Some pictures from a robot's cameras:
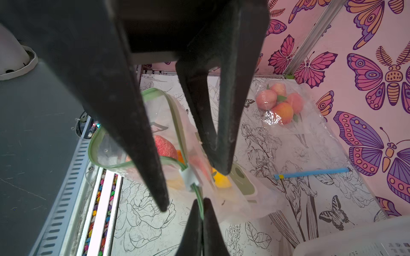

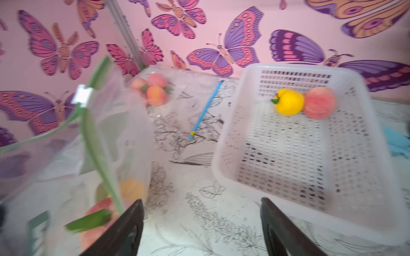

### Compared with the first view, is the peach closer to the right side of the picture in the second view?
no

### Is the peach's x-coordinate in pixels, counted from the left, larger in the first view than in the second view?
yes

